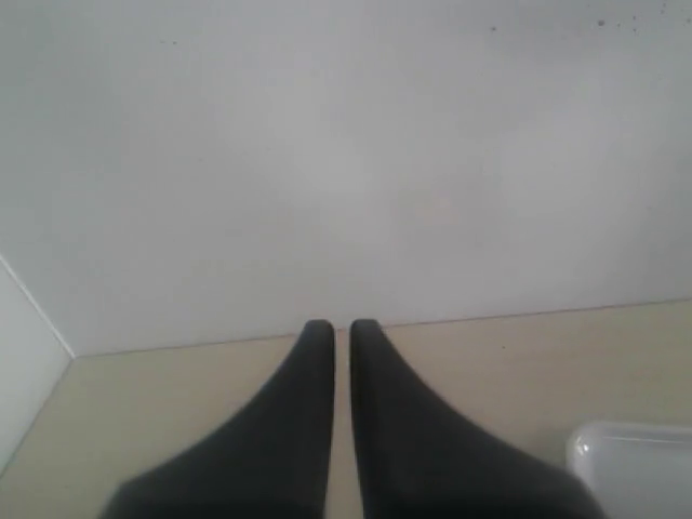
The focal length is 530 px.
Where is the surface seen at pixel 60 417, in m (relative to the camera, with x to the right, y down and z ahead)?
(-0.292, 0.187, 0.553)

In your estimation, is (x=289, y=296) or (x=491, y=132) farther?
(x=289, y=296)

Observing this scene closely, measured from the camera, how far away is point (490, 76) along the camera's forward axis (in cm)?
38.7

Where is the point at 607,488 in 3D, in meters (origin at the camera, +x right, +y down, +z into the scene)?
(0.192, 0.184, 0.393)

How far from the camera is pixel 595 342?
50.3 cm

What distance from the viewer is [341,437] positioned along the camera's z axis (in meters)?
0.102

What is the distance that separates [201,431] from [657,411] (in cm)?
39.5

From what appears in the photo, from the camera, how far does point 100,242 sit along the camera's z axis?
51.4 cm

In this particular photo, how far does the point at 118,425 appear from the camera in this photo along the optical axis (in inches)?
20.84

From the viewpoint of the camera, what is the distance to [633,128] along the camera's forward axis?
15.94 inches

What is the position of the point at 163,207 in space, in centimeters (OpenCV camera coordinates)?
(-16.3, -2.6, 48.3)

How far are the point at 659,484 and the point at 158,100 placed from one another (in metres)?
0.471

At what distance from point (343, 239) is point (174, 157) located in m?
0.164

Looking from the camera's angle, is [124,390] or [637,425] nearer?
[637,425]

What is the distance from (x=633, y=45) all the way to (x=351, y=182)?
0.738 feet

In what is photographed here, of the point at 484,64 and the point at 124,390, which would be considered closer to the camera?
the point at 484,64

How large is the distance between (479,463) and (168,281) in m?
0.517

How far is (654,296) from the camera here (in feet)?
1.678

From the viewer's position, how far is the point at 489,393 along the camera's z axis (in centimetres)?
47.9

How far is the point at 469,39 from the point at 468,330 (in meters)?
0.293

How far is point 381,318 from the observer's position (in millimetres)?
555
